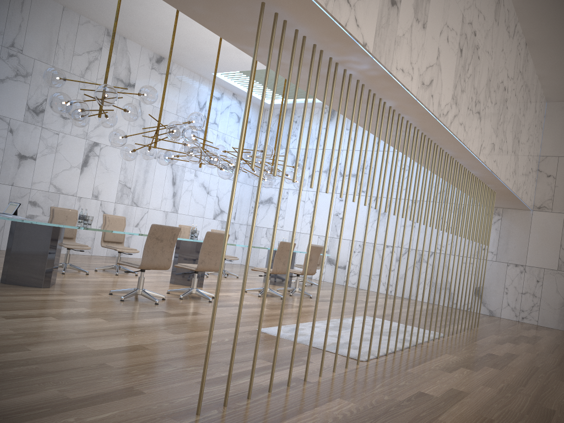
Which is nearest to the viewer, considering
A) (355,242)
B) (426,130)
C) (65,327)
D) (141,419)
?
(141,419)

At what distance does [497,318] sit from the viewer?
424 inches

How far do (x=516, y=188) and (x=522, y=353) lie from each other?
138 inches

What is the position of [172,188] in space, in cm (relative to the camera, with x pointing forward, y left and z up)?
(1273, 285, 61)

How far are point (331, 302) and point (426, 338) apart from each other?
3.15m

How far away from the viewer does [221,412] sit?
2898 millimetres

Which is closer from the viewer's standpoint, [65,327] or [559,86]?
[65,327]

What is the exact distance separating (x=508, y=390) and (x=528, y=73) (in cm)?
649

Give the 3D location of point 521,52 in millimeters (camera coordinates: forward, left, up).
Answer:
(8156, -4006, 2663)

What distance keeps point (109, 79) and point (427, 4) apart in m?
8.37

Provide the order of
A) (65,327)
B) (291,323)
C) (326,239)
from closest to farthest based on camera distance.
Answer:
(326,239) → (65,327) → (291,323)

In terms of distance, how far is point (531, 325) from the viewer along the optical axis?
34.1ft

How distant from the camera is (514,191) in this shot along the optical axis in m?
8.89

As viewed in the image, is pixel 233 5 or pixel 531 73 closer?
pixel 233 5

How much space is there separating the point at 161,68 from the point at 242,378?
10.0 m

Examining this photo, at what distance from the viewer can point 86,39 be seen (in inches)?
407

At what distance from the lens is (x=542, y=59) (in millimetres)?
8938

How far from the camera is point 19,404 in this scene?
257cm

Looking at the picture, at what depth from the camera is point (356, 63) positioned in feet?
12.5

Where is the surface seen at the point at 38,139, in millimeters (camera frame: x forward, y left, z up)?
(9702, 4841, 1439)

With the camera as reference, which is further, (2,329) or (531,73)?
(531,73)

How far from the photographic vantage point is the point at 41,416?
2477mm

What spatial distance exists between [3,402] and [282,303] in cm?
174
